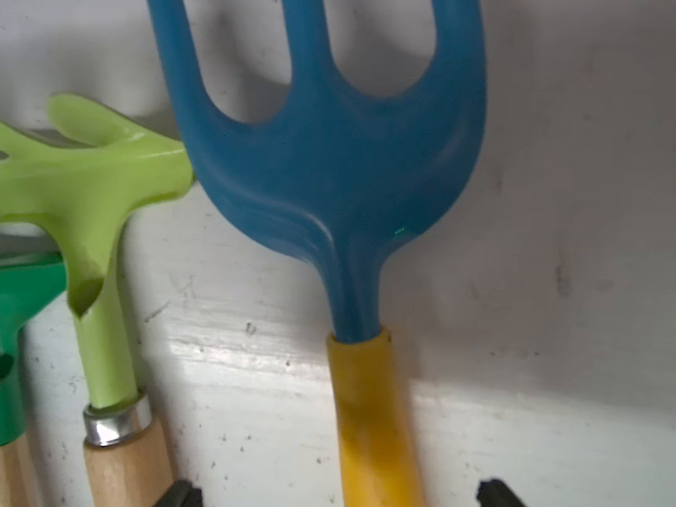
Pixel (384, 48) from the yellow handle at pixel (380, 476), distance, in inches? 4.1 in.
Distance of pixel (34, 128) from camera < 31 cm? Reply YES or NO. YES.
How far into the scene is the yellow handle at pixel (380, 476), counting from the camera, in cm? 11.2 cm.
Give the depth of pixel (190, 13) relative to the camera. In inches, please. 4.4 in.
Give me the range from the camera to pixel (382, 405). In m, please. 0.110 m.
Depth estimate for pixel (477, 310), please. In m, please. 0.122 m.
